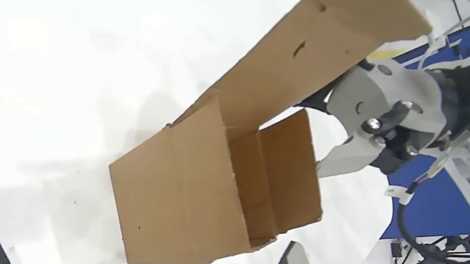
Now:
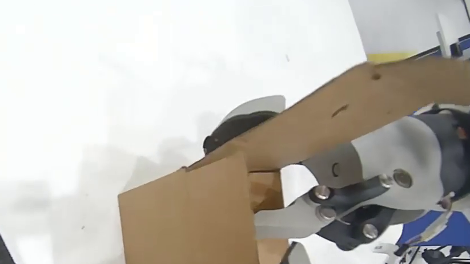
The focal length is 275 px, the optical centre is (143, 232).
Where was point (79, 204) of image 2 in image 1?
[72, 180]
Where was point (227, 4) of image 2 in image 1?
out of view
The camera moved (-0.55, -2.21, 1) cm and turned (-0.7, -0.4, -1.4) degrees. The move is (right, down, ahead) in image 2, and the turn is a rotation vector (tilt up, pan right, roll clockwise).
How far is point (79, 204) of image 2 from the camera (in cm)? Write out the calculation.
Match in image 1: (72, 180)
Lens distortion: small
Without the rotation = (72, 180) rotated by (0.7, 0.4, 1.4) degrees = (75, 175)
Parallax in y = 175 - 204 = -29 px
Pixels from centre = 175 - 232 = -57 px
Depth = (focal length · move down - pixels from centre · move ahead) / parallax = (275 · (-2.21) - (-57) · 1) / (-29) = (-607.75 - (-57)) / (-29) = -550.75 / (-29) = 19.0 cm
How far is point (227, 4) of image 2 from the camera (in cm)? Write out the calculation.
Match in image 1: out of view, so can't triangulate
Depth by eye ≈ 28.4 cm
